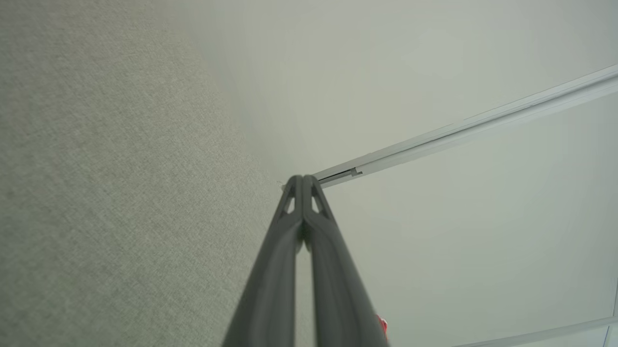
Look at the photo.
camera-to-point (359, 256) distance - 91.1 centimetres
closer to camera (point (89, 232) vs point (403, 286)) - Point (89, 232)
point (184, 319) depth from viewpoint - 18.3 centimetres
